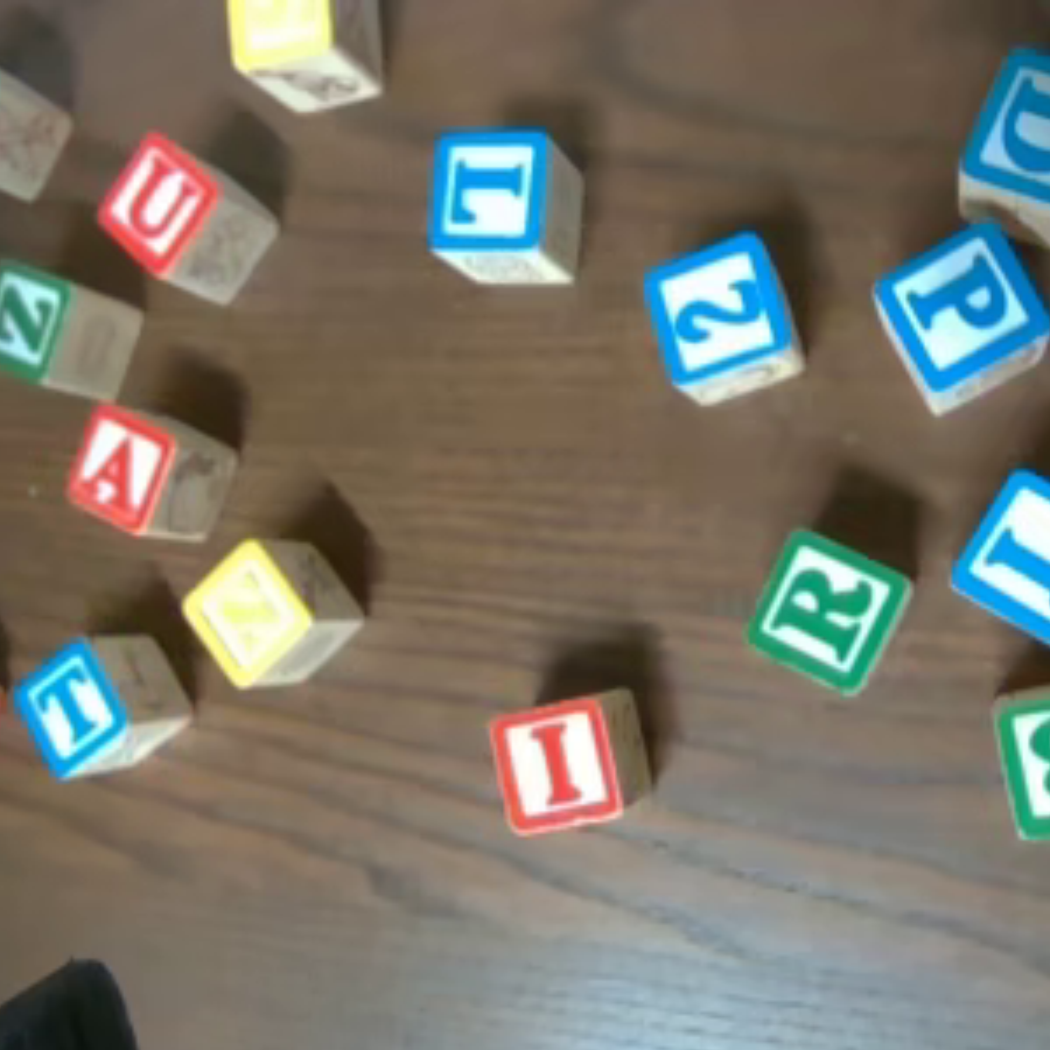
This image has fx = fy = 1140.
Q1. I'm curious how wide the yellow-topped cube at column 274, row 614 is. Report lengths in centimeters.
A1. roughly 3.9 cm

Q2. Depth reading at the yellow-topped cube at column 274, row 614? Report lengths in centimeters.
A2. roughly 30.3 cm

